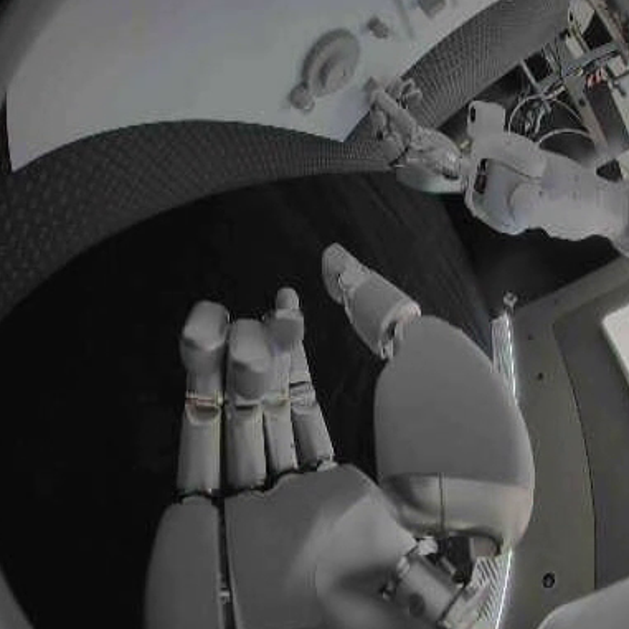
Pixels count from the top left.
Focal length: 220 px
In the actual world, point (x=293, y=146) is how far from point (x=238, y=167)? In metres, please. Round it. 0.08 m
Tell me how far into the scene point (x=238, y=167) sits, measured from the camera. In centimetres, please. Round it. 24 cm
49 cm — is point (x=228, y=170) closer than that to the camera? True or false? True
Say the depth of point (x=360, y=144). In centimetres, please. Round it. 40 cm
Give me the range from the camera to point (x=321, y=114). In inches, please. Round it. 10 in
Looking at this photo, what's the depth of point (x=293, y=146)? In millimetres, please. 274 mm
